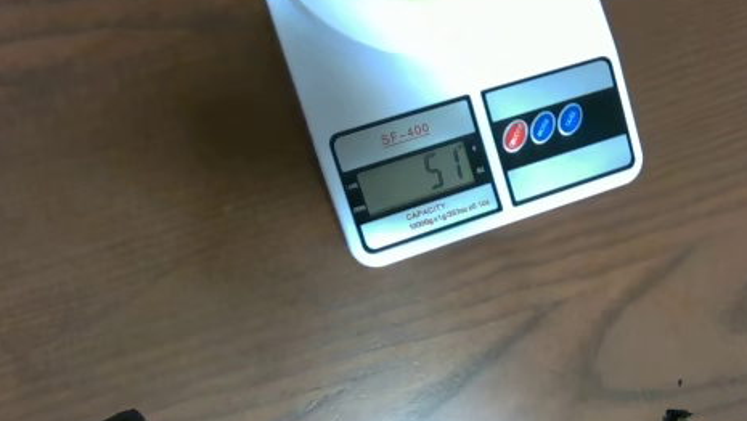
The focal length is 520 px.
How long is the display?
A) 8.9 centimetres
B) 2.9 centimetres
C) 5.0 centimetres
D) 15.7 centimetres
C
